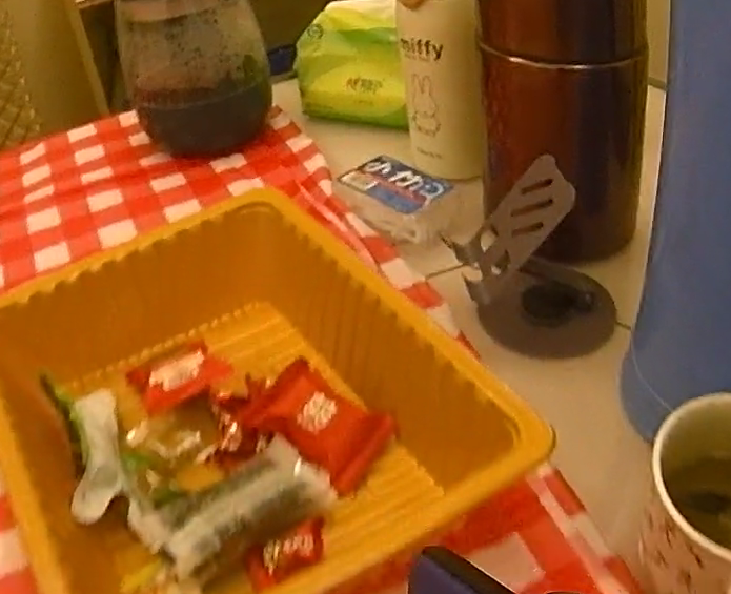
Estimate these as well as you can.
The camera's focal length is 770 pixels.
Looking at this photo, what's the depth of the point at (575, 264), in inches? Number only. 20.4
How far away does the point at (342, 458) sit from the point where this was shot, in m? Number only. 0.381
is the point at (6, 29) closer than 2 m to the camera yes
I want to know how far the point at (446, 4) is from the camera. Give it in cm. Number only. 52.6
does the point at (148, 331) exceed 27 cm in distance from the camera yes
